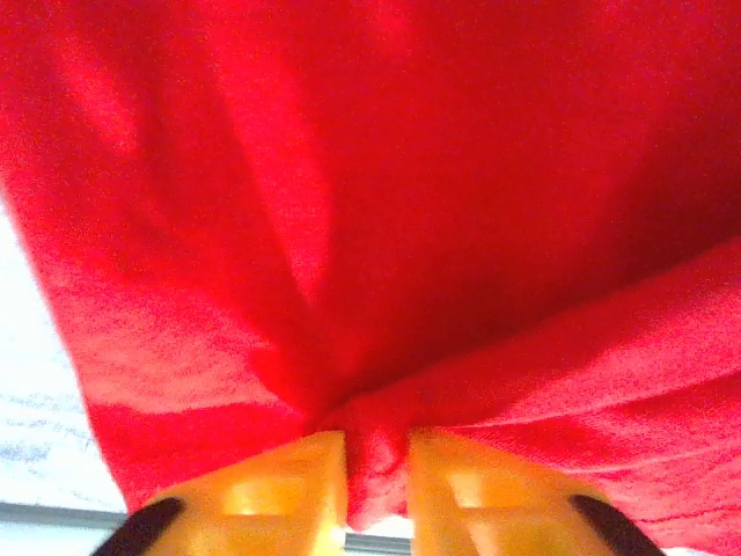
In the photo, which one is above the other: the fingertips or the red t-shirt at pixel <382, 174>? The red t-shirt at pixel <382, 174>
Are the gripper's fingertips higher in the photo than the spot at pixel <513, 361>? No
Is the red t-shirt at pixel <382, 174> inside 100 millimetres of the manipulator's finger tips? Yes
